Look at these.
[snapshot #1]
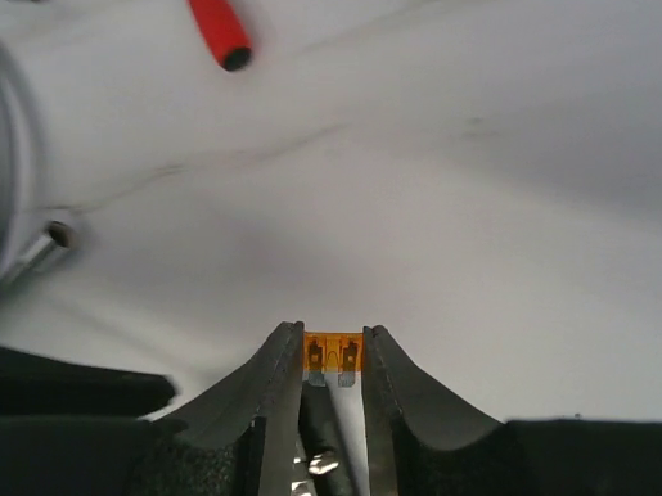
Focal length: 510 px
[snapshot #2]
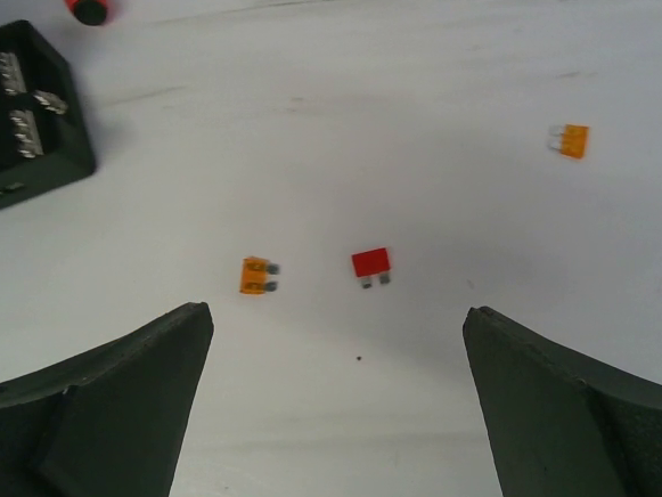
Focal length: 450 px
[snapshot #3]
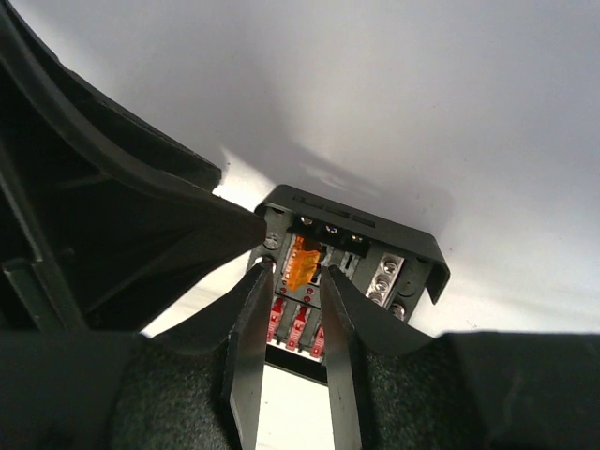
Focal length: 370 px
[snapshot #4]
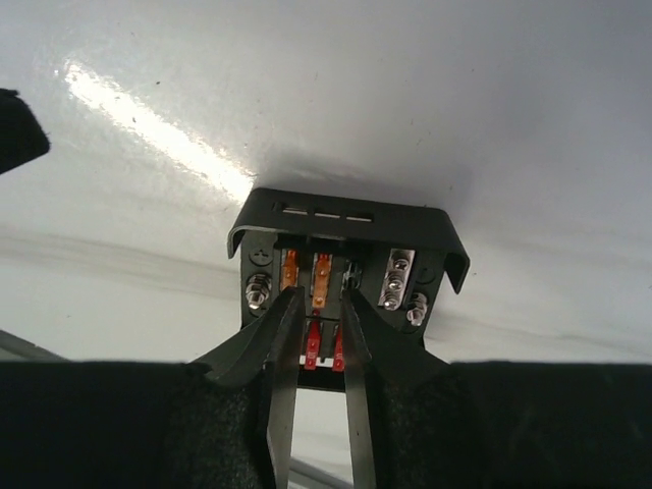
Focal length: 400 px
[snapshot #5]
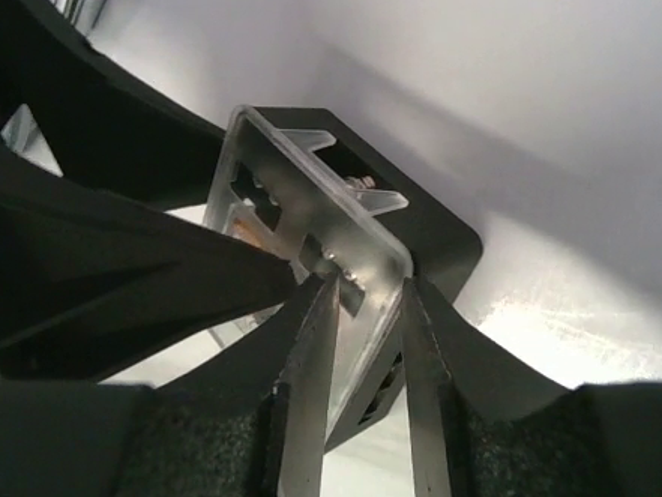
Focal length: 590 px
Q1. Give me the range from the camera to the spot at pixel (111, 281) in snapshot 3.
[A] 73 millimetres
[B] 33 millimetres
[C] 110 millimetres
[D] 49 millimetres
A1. [C] 110 millimetres

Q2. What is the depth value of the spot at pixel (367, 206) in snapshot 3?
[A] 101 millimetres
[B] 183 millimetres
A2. [B] 183 millimetres

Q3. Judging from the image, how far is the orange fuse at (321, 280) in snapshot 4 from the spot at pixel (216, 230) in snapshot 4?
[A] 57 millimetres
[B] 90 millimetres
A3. [A] 57 millimetres

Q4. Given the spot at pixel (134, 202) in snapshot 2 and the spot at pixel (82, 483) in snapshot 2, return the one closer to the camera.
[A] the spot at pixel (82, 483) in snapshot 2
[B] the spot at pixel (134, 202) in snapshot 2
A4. [A] the spot at pixel (82, 483) in snapshot 2

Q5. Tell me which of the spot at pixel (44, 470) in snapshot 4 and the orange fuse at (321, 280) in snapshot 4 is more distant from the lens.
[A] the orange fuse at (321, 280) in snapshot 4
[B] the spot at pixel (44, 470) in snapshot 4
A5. [A] the orange fuse at (321, 280) in snapshot 4

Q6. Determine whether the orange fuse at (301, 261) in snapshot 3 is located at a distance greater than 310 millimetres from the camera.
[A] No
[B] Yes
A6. [A] No

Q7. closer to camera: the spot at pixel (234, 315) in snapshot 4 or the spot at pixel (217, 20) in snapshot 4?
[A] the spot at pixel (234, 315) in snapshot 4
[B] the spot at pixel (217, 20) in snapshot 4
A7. [B] the spot at pixel (217, 20) in snapshot 4

